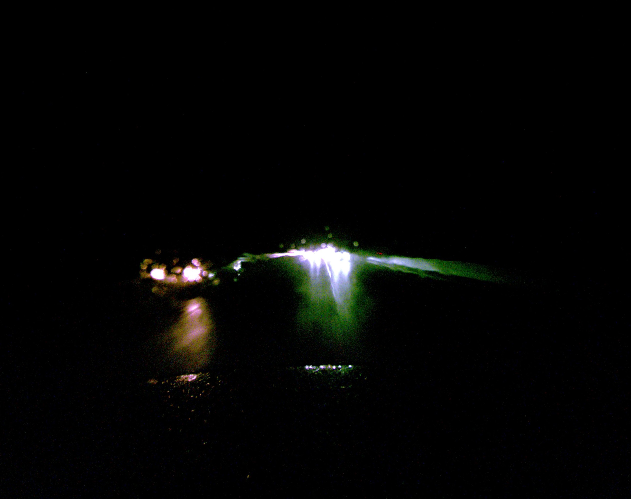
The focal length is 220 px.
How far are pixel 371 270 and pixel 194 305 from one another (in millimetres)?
12326

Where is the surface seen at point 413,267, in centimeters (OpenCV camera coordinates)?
(590, 93, 1348)

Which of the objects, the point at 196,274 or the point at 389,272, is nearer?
the point at 196,274

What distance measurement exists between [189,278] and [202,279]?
0.48 metres

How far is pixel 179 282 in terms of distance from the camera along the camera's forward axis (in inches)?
326

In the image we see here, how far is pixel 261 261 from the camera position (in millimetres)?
36753

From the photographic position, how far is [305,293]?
8.41 m

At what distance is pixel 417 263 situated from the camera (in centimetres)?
1305

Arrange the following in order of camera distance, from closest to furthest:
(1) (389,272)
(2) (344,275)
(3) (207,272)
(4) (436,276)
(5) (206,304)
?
(5) (206,304) → (3) (207,272) → (4) (436,276) → (2) (344,275) → (1) (389,272)

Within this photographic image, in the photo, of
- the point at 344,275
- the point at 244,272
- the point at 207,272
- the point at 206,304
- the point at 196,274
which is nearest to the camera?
the point at 206,304

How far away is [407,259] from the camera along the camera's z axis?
14.9 m

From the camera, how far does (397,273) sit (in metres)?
14.1

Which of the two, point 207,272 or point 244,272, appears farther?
point 244,272

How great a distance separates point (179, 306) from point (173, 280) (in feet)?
4.36

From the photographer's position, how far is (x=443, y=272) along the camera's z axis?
33.4 ft

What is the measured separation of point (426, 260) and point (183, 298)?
1240cm

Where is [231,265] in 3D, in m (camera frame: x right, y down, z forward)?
(-4.42, 0.69, 11.47)

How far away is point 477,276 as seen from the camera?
804 cm

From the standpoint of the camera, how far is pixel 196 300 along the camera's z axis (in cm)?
822

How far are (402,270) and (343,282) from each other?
20.7ft

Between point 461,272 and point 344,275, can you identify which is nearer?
point 461,272

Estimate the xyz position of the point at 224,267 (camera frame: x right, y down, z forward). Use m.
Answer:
(-4.44, 0.73, 10.68)

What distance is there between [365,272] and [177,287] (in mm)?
10982
